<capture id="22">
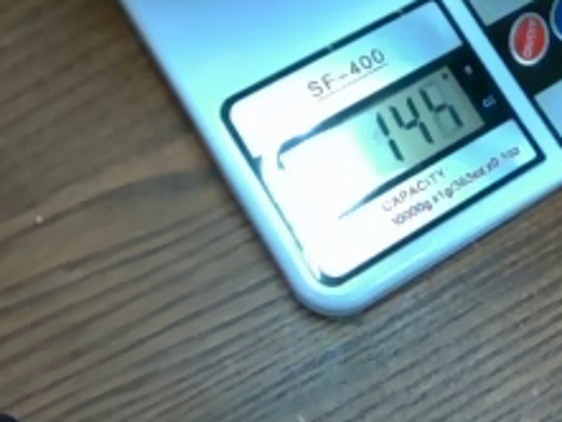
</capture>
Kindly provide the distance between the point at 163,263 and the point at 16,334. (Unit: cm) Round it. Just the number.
4
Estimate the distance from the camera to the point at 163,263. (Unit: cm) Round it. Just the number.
23
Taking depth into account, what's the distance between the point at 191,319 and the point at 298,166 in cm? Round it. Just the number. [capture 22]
5
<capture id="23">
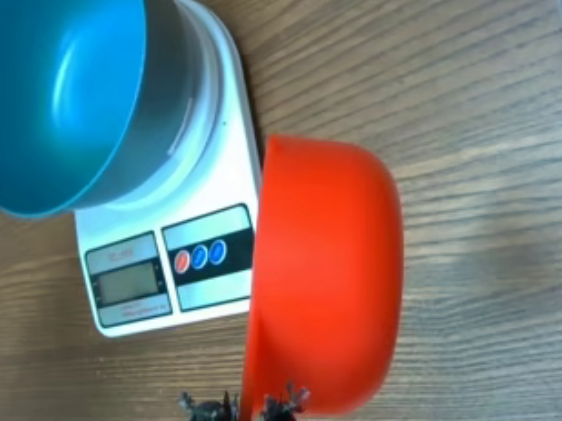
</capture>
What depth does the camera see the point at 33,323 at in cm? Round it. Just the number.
47
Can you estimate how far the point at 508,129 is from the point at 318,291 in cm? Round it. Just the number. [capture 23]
23
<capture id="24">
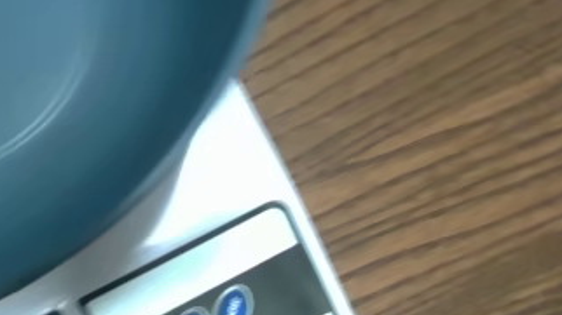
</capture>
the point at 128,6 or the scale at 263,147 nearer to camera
point at 128,6
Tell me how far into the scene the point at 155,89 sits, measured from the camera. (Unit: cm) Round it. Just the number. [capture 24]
13
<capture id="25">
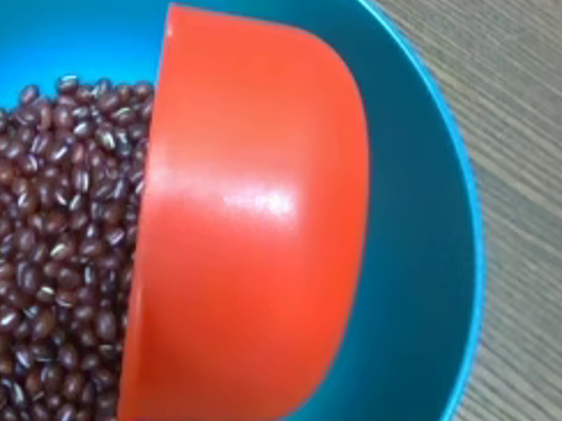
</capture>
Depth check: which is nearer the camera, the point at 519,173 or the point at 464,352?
point at 464,352
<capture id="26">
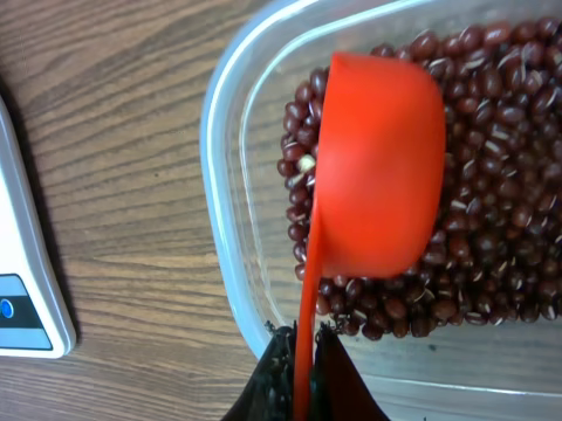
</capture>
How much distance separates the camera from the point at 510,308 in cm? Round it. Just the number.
12
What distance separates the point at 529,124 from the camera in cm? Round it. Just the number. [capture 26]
11
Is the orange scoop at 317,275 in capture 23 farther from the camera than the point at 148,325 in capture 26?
No
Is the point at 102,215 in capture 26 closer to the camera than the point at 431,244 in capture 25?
No
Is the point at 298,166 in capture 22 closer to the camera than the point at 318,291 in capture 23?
No
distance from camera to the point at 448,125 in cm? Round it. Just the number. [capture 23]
31
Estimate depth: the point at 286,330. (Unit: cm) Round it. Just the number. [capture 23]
10
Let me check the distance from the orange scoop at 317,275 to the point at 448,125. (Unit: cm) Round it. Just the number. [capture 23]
23
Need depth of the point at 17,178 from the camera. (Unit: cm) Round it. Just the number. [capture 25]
21
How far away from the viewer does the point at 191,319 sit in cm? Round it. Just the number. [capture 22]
22
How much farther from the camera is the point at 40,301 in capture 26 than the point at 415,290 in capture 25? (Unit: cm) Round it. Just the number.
5
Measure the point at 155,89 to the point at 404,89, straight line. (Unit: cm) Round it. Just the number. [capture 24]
11
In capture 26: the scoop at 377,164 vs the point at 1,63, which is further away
point at 1,63
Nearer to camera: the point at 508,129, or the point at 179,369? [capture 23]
point at 508,129
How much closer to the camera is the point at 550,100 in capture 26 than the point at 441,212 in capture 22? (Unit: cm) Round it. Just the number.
11
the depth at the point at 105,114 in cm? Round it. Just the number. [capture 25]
22
